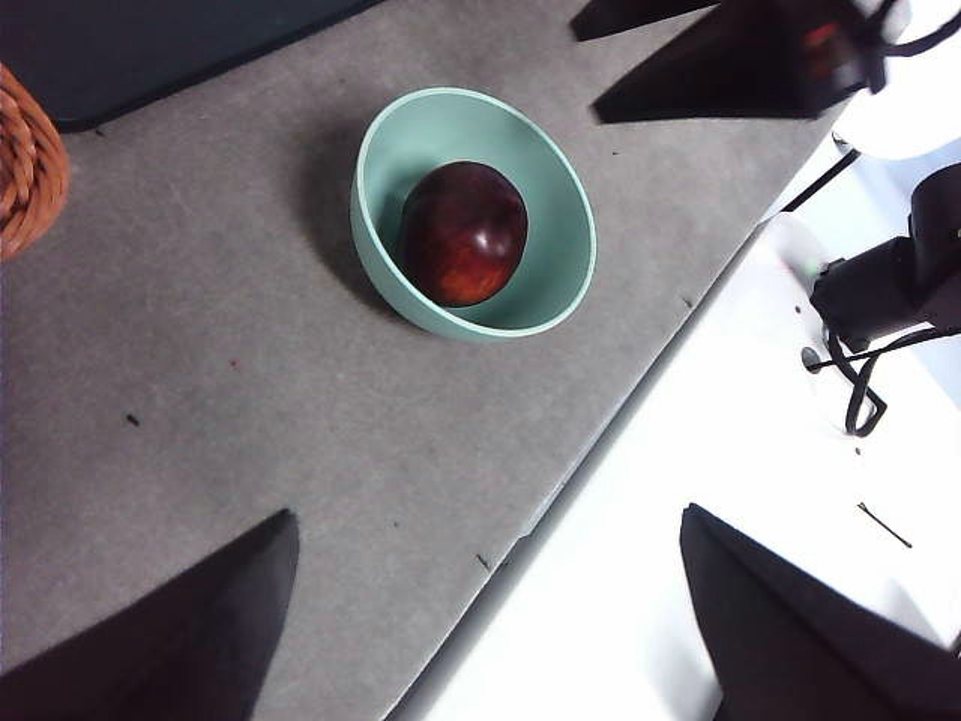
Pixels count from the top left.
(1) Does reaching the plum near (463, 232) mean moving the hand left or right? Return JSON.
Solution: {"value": "left"}
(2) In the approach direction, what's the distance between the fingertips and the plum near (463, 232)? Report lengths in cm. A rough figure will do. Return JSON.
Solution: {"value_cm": 19}
